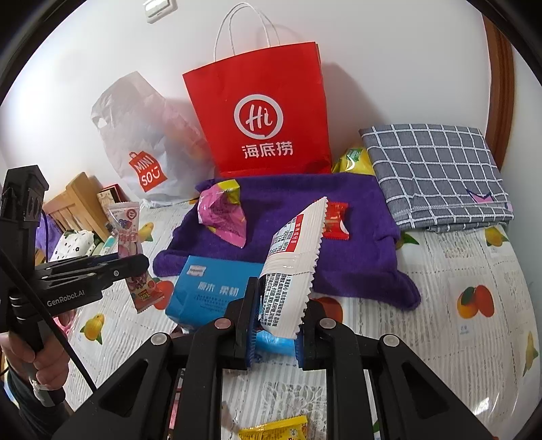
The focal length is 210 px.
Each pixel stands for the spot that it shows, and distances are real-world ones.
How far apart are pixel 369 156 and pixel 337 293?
0.836ft

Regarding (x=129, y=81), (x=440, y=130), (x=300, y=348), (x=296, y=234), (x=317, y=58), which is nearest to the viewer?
(x=300, y=348)

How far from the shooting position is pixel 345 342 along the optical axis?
62 millimetres

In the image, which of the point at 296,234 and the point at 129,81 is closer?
the point at 296,234

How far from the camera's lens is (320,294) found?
247 mm

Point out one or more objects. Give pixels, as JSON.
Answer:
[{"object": "yellow packet", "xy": [274, 430]}]

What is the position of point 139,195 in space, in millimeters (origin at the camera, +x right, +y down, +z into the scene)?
(-337, -87, 433)

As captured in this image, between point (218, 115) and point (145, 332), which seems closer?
point (145, 332)

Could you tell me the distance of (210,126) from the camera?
33.4cm

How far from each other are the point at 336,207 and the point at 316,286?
0.13 meters

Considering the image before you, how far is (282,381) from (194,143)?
1.444 ft

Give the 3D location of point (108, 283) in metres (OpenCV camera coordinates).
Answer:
(-0.131, 0.042, 0.122)

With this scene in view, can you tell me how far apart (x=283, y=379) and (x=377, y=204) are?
0.27 metres

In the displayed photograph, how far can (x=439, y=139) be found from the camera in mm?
303

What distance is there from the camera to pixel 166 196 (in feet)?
1.44

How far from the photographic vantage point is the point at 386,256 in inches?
9.09

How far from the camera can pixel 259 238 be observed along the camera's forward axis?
327mm

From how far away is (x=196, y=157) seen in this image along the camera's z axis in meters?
0.39
